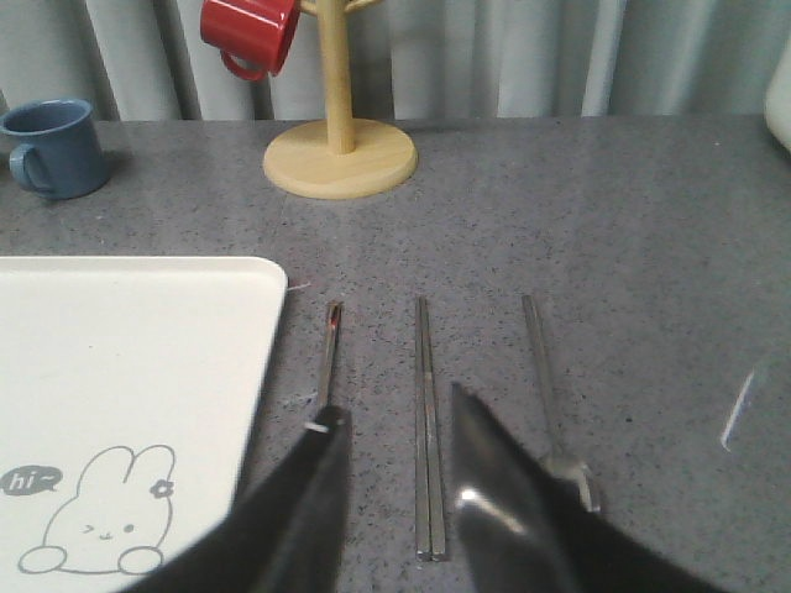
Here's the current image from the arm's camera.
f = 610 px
- In the end effector's frame, what is the left/right and up/down move toward the grey rabbit drawing?
Options: 142mm to the left and 148mm down | 142mm to the right and 148mm down | 142mm to the left and 148mm up | 142mm to the right and 148mm up
- 142mm to the left and 148mm down
- How far does the thin shiny metal handle near 532,309 sit to either side of the jaws?
Options: 91mm to the right | 91mm to the left
- 91mm to the right
- how far till the fingertips are even with the grey rabbit drawing
Options: 292mm | 139mm
- 139mm
